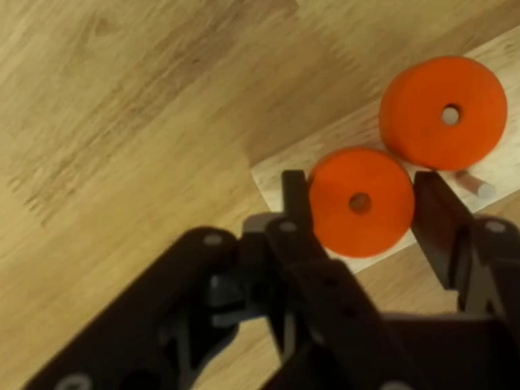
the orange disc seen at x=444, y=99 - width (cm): 3.9
